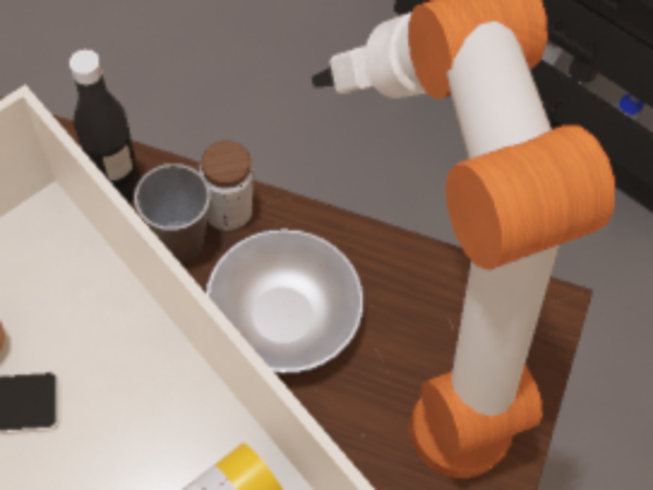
Looking through the camera, the bottle at pixel [104, 126] is about 0.94 m away.
Weighing the point at [630, 128] against the point at [111, 270] for camera distance, the nearer is the point at [111, 270].
Of the two, the point at [294, 407] and the point at [601, 133], the farther is the point at [601, 133].
In this image, the depth of the point at [222, 397] is roughly 0.95 m.
The point at [51, 78] lies at roughly 2.25 m from the camera.
